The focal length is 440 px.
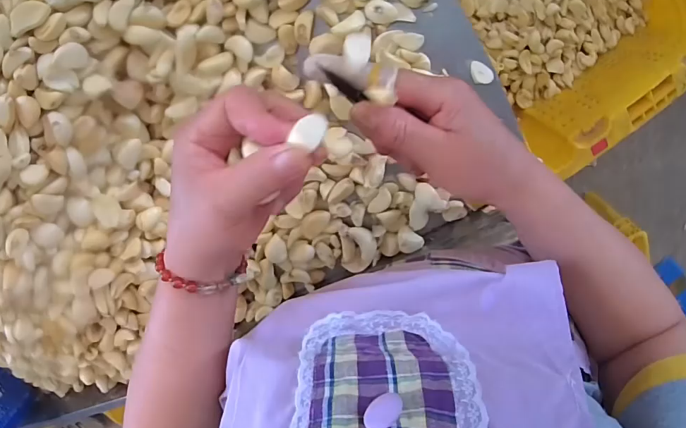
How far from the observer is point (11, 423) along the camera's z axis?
1.447ft

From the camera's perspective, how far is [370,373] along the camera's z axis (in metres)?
0.207

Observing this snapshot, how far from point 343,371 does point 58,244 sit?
11.29 inches

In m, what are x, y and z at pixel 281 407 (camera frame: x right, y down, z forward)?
(-0.027, 0.093, 0.193)

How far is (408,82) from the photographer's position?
0.236 metres

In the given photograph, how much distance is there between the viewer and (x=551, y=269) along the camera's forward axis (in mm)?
246

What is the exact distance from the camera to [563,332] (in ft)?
0.760

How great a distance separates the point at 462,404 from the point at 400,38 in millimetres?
273

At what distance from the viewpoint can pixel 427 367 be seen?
0.207m

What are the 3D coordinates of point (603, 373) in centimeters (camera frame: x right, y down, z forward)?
(22.8, 12.4, 30.1)

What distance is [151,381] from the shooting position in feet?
0.924

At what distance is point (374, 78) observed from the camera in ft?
0.772

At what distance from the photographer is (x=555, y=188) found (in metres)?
0.250

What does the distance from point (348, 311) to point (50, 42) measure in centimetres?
30.1

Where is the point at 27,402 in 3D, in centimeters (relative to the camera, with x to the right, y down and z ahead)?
(-47.9, 28.9, 49.2)

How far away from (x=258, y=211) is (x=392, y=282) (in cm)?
10.0

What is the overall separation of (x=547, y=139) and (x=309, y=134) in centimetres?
39.2
